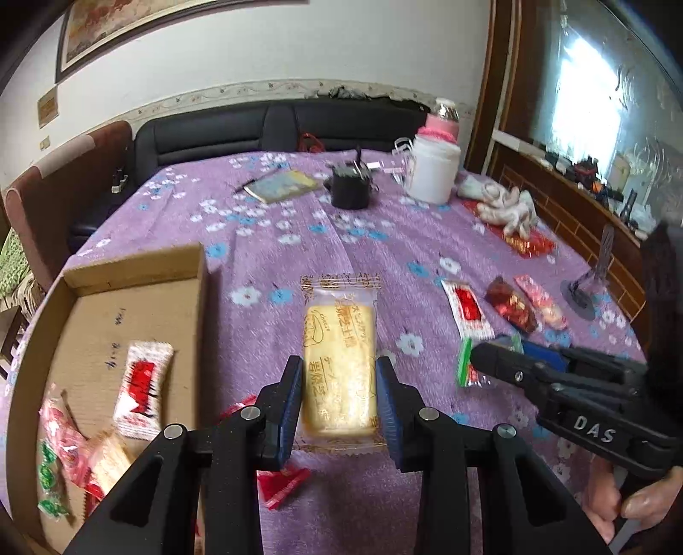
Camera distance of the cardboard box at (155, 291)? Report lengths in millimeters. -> 219 mm
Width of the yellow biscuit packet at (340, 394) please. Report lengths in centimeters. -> 3.3 cm
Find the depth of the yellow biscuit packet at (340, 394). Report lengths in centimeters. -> 11.0 cm
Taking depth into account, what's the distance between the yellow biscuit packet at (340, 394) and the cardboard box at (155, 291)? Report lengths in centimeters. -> 22.0 cm
